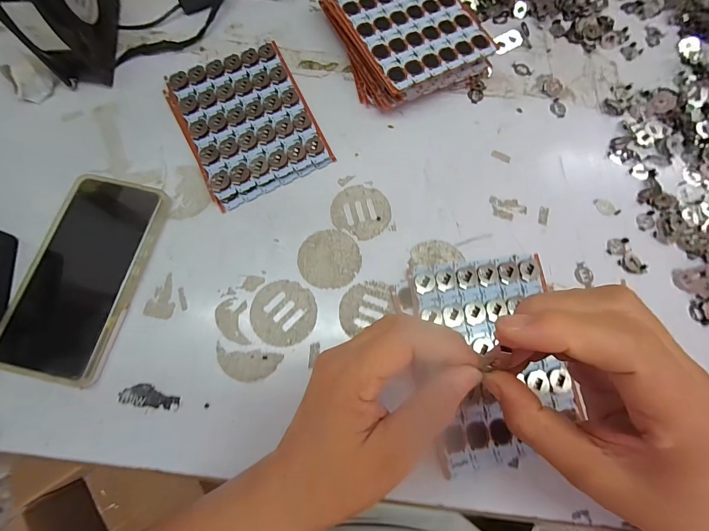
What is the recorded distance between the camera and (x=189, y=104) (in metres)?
0.322

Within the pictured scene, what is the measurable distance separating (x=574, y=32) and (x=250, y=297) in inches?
17.88

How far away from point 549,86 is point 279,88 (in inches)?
11.09

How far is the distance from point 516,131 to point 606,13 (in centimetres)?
20.8

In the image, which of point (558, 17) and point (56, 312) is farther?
point (558, 17)

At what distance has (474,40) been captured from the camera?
1.046 feet

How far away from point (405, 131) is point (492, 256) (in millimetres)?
151

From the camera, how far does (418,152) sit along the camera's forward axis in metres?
0.328

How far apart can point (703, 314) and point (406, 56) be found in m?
0.344

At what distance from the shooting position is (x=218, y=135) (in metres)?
0.315

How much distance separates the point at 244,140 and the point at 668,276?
40.2cm

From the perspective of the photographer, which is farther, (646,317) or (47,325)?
(47,325)

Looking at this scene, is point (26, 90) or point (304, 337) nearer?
point (304, 337)

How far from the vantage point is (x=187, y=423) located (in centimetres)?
25.1

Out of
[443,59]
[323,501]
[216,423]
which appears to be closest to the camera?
[323,501]

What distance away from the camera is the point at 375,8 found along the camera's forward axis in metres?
0.329

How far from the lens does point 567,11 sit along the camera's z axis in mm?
383

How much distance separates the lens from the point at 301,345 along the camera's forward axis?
0.271m

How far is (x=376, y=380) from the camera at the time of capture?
0.164 m

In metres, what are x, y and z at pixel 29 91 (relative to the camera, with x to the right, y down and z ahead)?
(-0.319, -0.171, 0.328)

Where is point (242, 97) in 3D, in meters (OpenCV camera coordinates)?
(-0.110, -0.164, 0.327)

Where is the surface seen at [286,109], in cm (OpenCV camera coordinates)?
(-6.6, -15.2, 32.5)

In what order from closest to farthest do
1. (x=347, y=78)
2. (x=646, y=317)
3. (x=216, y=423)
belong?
(x=646, y=317), (x=216, y=423), (x=347, y=78)
